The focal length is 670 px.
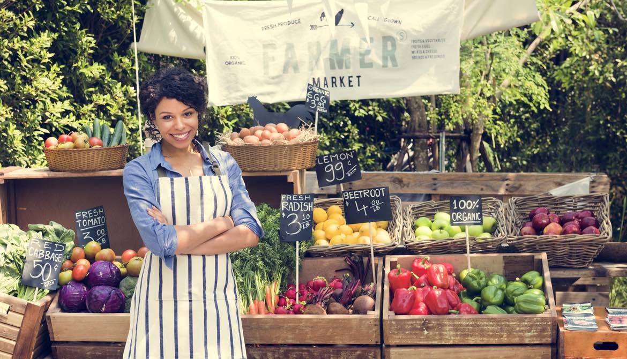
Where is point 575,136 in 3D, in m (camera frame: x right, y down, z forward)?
(3.00, -0.49, 7.73)

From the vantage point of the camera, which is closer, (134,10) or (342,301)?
(342,301)

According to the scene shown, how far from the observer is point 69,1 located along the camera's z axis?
18.9 feet

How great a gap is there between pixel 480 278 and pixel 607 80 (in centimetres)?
466

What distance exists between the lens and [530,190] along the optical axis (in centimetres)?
521

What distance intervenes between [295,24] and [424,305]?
244cm

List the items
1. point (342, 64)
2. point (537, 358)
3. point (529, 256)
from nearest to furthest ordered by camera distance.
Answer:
point (537, 358) → point (529, 256) → point (342, 64)

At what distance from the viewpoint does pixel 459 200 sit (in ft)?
12.3

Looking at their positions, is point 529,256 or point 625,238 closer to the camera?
point 529,256

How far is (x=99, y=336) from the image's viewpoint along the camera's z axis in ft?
11.6

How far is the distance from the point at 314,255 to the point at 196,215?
1638mm

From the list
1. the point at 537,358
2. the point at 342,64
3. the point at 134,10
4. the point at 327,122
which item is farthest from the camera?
the point at 327,122

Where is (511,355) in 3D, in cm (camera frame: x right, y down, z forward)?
(98, 87, 334)

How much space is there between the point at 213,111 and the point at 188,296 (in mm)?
4249

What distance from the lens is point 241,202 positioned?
2658 mm

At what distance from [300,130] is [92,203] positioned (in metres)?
1.58

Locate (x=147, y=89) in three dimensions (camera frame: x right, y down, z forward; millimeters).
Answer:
(-629, -341, 2557)

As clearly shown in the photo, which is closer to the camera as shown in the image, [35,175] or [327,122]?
[35,175]

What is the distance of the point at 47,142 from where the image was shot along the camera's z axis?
13.3 feet

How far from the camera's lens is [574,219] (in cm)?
432

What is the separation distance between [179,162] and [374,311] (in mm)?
1377

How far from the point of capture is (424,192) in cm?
530

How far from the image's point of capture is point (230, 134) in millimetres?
4242
